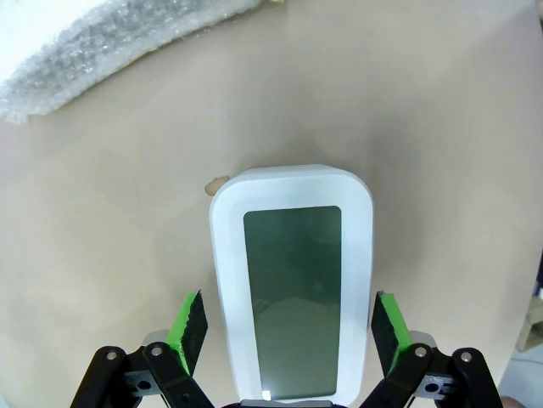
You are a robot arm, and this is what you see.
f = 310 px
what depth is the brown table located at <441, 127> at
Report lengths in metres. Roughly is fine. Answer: Its depth is about 0.16 metres.
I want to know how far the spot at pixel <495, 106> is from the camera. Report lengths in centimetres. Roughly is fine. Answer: It's about 15 centimetres away.
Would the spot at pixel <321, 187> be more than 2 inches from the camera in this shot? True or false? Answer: true
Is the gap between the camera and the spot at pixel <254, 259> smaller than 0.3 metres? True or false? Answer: true
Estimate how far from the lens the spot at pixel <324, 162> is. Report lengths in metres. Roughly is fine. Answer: The depth is 0.16 metres.
